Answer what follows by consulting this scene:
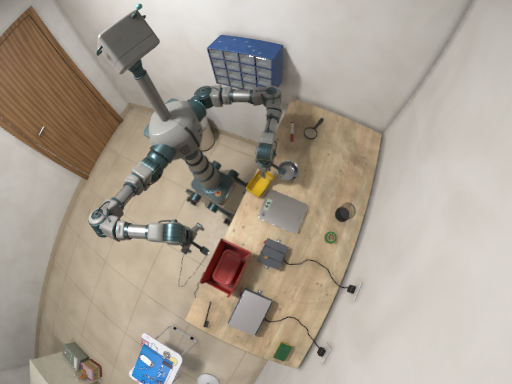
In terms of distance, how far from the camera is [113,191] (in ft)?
7.132

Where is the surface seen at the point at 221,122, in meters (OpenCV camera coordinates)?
(-0.353, -0.712, 2.075)

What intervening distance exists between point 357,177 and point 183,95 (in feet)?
5.641

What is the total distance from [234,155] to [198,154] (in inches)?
39.94

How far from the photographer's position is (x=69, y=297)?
177.0cm

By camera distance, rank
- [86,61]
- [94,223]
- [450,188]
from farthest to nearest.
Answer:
[86,61], [94,223], [450,188]

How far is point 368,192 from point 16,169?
3.168 m

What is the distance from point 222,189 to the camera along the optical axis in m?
1.676

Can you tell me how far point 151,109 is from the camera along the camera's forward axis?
2416 mm

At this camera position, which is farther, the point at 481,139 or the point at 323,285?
the point at 323,285

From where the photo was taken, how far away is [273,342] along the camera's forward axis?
880 millimetres

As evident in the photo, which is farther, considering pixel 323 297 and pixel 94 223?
pixel 323 297

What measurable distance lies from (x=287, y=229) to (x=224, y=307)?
512mm

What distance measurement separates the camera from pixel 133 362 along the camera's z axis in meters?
1.542

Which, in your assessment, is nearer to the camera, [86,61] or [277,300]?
[277,300]

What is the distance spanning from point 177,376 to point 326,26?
119.15 inches

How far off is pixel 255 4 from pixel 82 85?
2.192 metres

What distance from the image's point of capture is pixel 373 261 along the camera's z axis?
747 millimetres

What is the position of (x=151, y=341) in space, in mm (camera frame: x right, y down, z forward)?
(-844, 1207, 1269)

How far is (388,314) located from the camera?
1.553 feet

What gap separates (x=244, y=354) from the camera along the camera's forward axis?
1590 millimetres

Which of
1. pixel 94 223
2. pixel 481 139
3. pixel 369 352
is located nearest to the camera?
pixel 481 139

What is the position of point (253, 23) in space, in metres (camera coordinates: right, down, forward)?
(-0.013, -0.899, 0.884)
